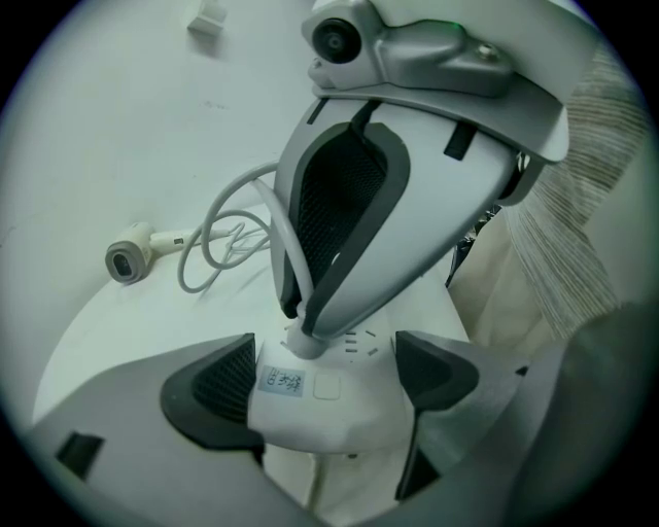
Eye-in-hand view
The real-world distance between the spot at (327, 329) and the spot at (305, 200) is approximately seven centimetres.
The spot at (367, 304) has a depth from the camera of six centimetres.
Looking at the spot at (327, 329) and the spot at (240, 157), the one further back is the spot at (240, 157).
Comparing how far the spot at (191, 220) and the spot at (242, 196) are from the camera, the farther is the spot at (242, 196).
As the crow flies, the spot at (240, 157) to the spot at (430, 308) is fifty-nine centimetres.
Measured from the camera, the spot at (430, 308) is fifteen centimetres away.
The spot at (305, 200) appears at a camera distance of eight centimetres.
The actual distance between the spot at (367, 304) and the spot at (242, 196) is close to fifty-four centimetres.
